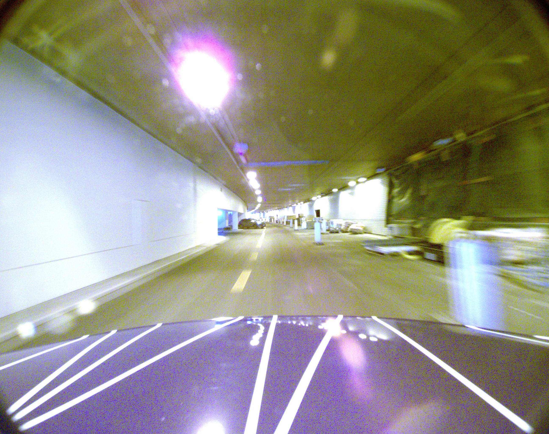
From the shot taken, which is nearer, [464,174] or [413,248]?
[413,248]

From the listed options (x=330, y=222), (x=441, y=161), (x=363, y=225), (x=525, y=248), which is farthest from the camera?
(x=330, y=222)

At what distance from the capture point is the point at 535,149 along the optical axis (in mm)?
5505

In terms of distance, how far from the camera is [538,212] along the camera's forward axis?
216 inches

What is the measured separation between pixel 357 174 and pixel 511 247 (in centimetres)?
917

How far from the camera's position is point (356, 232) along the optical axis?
49.4 feet

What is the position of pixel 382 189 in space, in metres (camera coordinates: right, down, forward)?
(7.37, -2.02, 13.27)

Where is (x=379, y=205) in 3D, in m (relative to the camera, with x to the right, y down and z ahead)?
(7.35, -0.97, 13.62)

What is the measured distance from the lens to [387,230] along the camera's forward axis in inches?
443

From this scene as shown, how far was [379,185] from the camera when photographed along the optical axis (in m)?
13.7

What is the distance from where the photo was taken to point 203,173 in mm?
11505

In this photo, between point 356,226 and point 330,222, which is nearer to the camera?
point 356,226

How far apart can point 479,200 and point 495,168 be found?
3.73ft

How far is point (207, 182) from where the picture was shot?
39.9 ft

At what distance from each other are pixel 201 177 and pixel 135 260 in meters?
6.42

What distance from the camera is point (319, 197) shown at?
29281 mm

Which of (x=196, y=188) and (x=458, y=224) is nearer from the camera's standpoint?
(x=458, y=224)

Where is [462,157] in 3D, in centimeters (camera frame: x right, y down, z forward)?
(738, -244, 762)

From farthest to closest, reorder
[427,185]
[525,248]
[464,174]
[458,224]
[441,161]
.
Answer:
[427,185] > [441,161] > [464,174] > [458,224] > [525,248]

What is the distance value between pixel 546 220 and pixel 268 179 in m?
12.3

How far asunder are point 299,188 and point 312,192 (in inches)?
151

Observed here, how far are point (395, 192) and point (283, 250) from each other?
25.8 ft

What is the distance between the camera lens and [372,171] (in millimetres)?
12424
